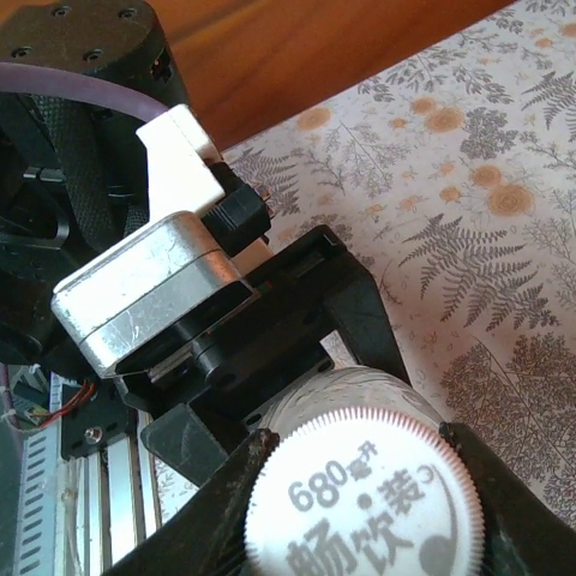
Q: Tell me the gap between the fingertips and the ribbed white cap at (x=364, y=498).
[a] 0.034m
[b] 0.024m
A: b
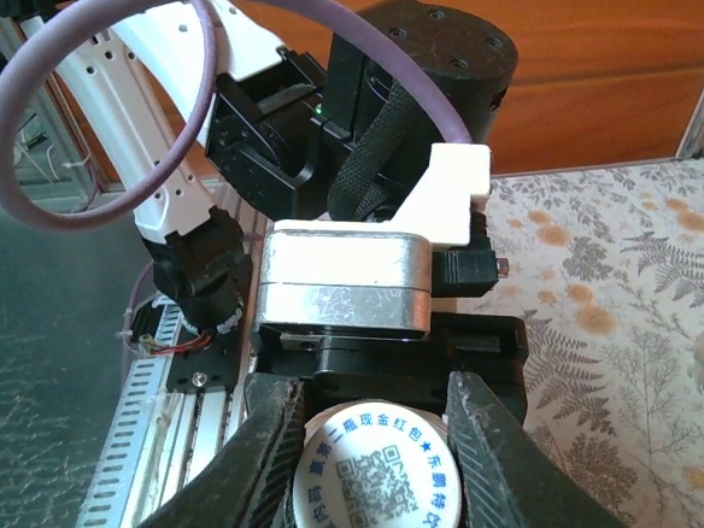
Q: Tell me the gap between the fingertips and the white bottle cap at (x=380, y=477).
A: 0.019m
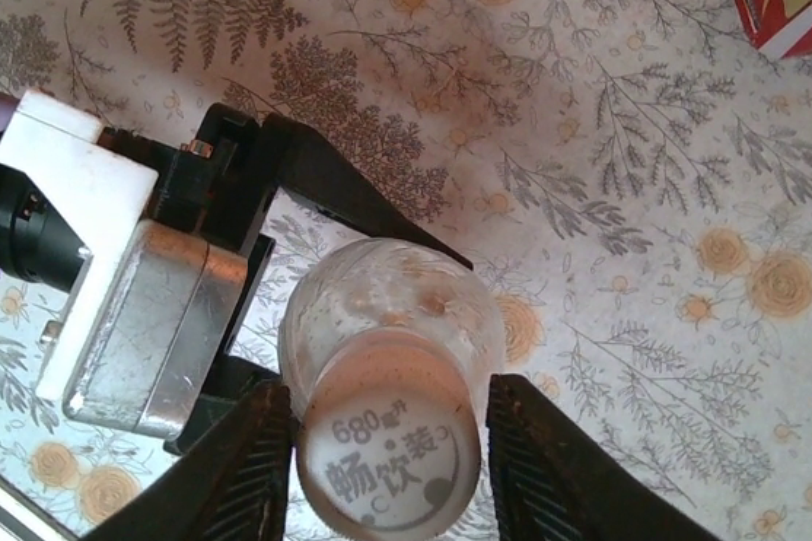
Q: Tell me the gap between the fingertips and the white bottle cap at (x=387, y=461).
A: 0.009m
